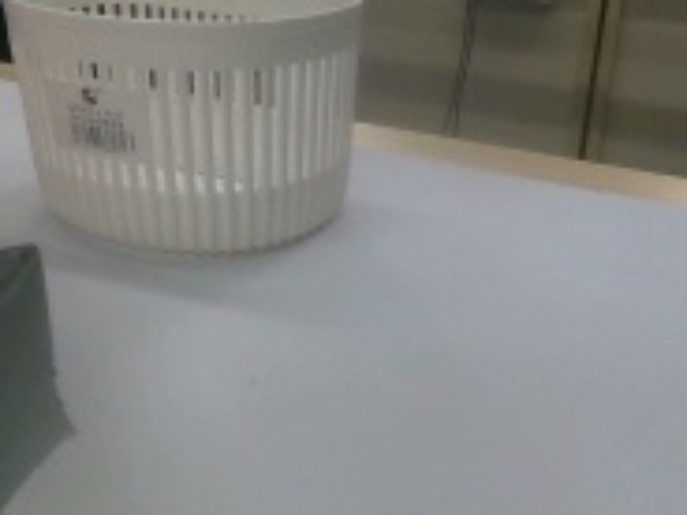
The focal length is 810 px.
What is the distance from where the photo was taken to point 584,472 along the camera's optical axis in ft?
0.764

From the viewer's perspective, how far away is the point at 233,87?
0.310 metres

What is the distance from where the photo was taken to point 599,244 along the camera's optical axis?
0.361 metres

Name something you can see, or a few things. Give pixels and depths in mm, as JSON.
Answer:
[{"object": "basket", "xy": [188, 113], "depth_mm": 312}]

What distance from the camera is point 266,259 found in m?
0.345

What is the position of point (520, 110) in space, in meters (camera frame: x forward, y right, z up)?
(1.532, 0.340, 0.283)

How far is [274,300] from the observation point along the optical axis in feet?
1.036

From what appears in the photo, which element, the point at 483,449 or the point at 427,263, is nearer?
the point at 483,449

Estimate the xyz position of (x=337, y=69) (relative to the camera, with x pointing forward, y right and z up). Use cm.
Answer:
(33.3, -0.2, 7.8)

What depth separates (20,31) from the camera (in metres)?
0.327

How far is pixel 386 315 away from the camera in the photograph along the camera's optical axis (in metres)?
0.307

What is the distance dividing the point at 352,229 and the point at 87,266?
4.53 inches

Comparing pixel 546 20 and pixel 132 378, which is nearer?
pixel 132 378

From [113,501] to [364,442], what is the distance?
0.072 m

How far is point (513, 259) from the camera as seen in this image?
1.143 feet

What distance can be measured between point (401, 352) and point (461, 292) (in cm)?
4.9

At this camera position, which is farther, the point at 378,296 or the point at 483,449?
the point at 378,296

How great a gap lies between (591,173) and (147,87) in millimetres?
327
